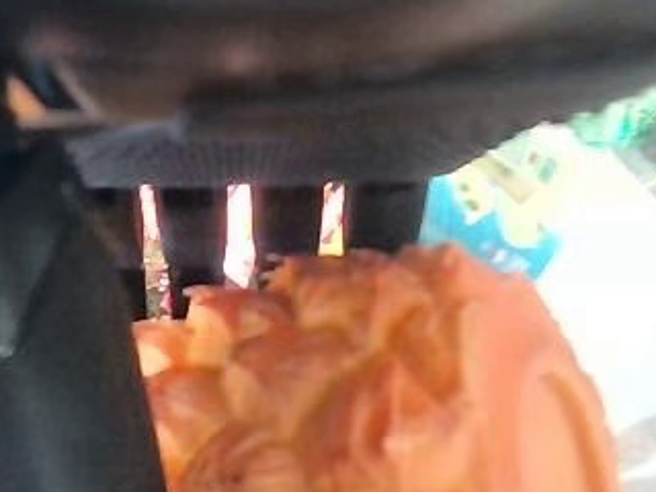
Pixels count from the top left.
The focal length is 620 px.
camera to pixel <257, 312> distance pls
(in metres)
It's about 0.089 metres away.
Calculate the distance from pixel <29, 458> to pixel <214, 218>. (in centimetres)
~7.3 centimetres
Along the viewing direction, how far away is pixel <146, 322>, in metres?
Pixel <146, 322> sits about 0.094 metres away.
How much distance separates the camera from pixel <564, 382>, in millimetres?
It's about 88 millimetres away.
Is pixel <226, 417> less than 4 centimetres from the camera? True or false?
False
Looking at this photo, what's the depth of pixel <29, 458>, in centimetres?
Estimated at 4.8 centimetres.
